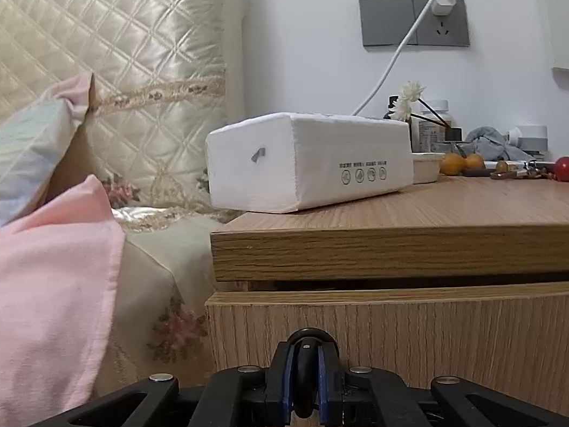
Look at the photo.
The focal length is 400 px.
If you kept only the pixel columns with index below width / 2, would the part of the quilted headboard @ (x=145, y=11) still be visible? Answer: yes
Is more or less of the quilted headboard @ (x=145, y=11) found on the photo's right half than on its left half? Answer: less
